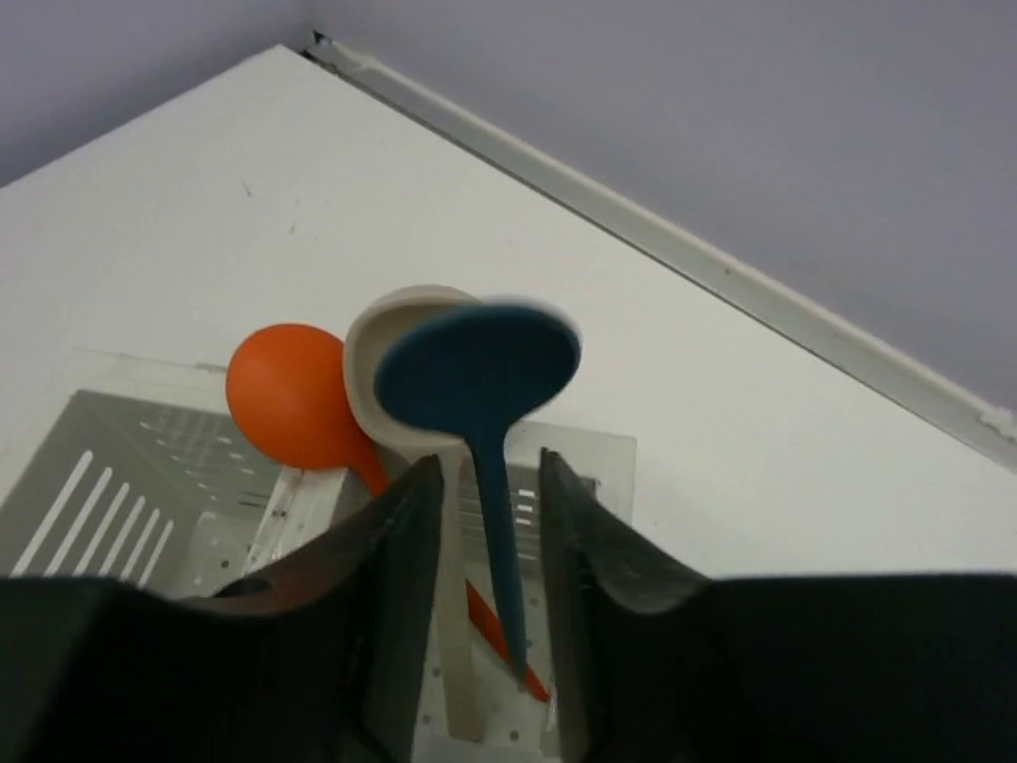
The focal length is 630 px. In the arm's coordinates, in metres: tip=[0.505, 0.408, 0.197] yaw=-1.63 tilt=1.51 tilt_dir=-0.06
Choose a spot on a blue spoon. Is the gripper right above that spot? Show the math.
Blue spoon: at (477, 369)
Going straight down, the gripper lands at: (488, 528)
Gap right in the picture ≈ -0.004 m
Gap up in the picture ≈ 0.027 m
Picture right, in the arm's axes = (cos(yaw), sin(yaw)) = (cos(-1.63), sin(-1.63)) = (-0.059, -0.998)
Picture up, in the arm's axes = (-sin(yaw), cos(yaw)) = (0.998, -0.059)
Move = gap right × picture right + gap up × picture up = -0.004 × (-0.059, -0.998) + 0.027 × (0.998, -0.059) = (0.027, 0.002) m
New position = tip + move = (0.505, 0.408) + (0.027, 0.002) = (0.532, 0.410) m
Distance to move = √(0.027² + 0.002²) = 0.027 m
Lined up (within 0.02 m)? 0.027 ≥ 0.02, so no
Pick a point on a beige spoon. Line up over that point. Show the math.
Beige spoon: at (375, 318)
Going straight down, the gripper lands at: (488, 528)
Gap right in the picture ≈ -0.030 m
Gap up in the picture ≈ 0.039 m
Picture right, in the arm's axes = (cos(yaw), sin(yaw)) = (cos(-1.63), sin(-1.63)) = (-0.059, -0.998)
Picture up, in the arm's axes = (-sin(yaw), cos(yaw)) = (0.998, -0.059)
Move = gap right × picture right + gap up × picture up = -0.030 × (-0.059, -0.998) + 0.039 × (0.998, -0.059) = (0.041, 0.028) m
New position = tip + move = (0.505, 0.408) + (0.041, 0.028) = (0.546, 0.436) m
Distance to move = √(0.041² + 0.028²) = 0.050 m
Lined up to begin with (within 0.02 m)? 0.050 ≥ 0.02, so no
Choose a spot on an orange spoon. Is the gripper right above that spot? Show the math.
Orange spoon: at (286, 398)
Going straight down, the gripper lands at: (488, 528)
Gap right in the picture ≈ -0.056 m
Gap up in the picture ≈ 0.026 m
Picture right, in the arm's axes = (cos(yaw), sin(yaw)) = (cos(-1.63), sin(-1.63)) = (-0.059, -0.998)
Picture up, in the arm's axes = (-sin(yaw), cos(yaw)) = (0.998, -0.059)
Move = gap right × picture right + gap up × picture up = -0.056 × (-0.059, -0.998) + 0.026 × (0.998, -0.059) = (0.029, 0.054) m
New position = tip + move = (0.505, 0.408) + (0.029, 0.054) = (0.534, 0.462) m
Distance to move = √(0.029² + 0.054²) = 0.061 m
Lined up (within 0.02 m)? 0.061 ≥ 0.02, so no
